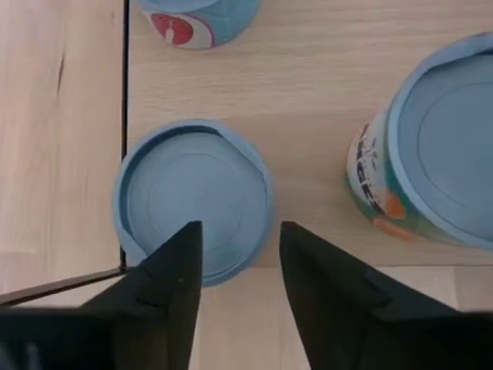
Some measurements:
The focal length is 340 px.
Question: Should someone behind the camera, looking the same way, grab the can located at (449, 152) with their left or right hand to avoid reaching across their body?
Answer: Right

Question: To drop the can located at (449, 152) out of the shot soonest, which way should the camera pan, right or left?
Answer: Left

